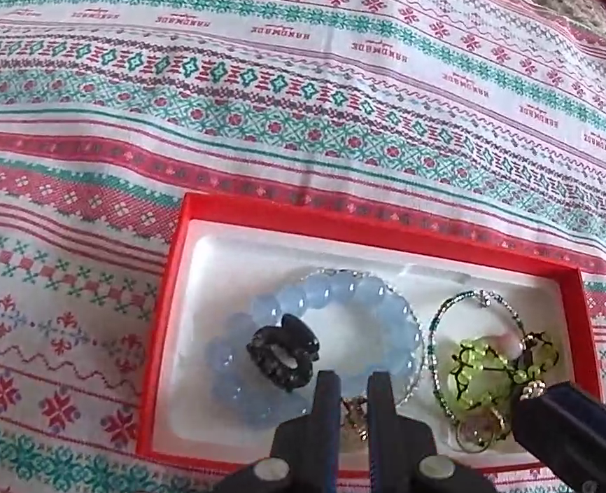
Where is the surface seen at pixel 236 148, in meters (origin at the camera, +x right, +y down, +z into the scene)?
(-0.035, -0.051, 0.219)

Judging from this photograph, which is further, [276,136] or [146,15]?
[146,15]

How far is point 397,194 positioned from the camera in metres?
0.223

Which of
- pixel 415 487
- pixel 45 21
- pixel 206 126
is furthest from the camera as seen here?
pixel 45 21

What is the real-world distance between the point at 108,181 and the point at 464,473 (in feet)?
0.620

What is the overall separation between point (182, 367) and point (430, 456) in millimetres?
89

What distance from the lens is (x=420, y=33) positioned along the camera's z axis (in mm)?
291

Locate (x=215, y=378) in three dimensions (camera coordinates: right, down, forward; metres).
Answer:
(-0.029, 0.043, 0.136)

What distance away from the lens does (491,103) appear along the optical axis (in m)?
0.290

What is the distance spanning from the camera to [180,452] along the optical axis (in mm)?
119

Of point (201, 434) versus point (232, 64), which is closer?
point (201, 434)

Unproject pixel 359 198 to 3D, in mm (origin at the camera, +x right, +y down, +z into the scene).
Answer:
(29, -25, 220)

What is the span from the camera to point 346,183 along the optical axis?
0.726ft

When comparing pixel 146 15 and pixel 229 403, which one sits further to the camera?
pixel 146 15

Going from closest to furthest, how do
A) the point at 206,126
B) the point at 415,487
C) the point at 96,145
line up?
the point at 415,487 < the point at 96,145 < the point at 206,126

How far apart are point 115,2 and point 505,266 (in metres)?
0.315

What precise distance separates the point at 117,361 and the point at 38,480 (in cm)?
6.2

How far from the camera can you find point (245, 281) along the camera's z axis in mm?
156

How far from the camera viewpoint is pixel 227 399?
0.133 meters

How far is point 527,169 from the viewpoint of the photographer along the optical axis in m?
0.271

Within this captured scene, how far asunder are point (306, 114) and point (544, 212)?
0.533ft

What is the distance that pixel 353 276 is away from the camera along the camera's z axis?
0.534 ft

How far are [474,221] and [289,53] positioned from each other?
6.20 inches
